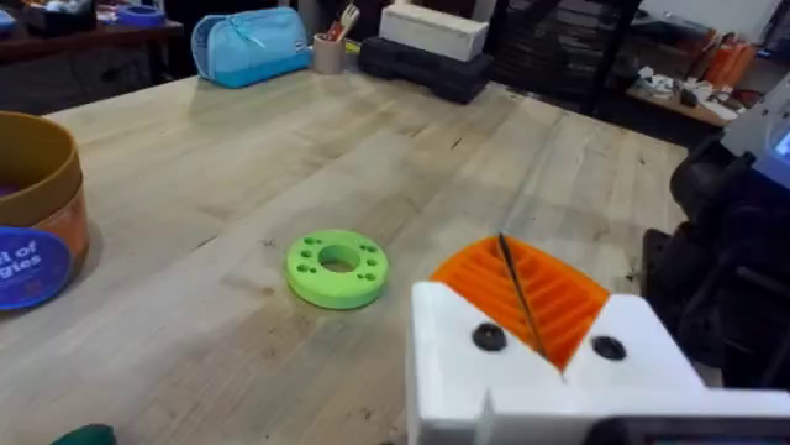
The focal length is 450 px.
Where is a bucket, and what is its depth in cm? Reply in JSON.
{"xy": [42, 202], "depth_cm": 30.3}
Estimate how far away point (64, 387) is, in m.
0.29
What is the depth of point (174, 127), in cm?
57.9
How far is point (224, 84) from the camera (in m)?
0.71
